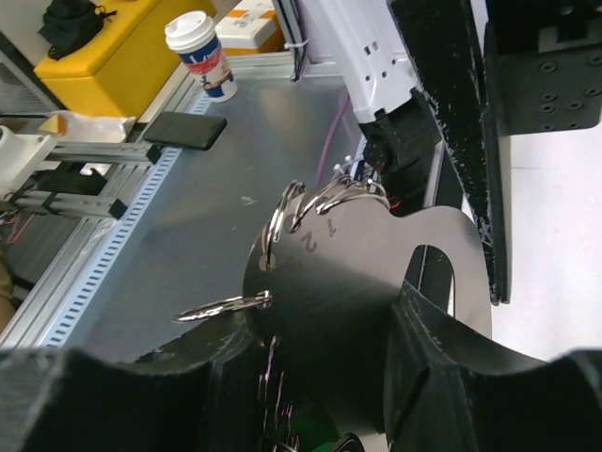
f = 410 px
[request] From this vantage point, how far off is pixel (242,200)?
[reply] 64.7 cm
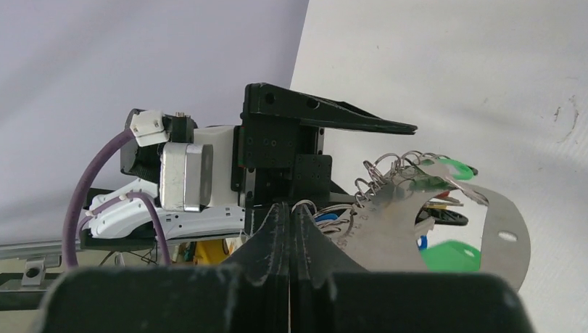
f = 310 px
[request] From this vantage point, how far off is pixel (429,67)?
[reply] 46.4 cm
